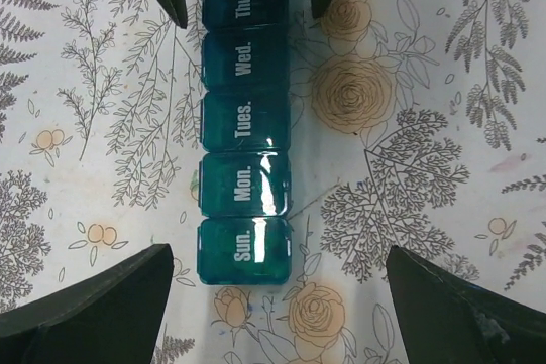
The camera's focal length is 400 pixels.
If you want to line up with the organiser seen at x=245, y=173, is it a left or a right move?

From what I can see, left.

Tool tip moves 0.09 m along its heading. Still short of the organiser seen at x=245, y=173 afterwards? Yes or no?

no

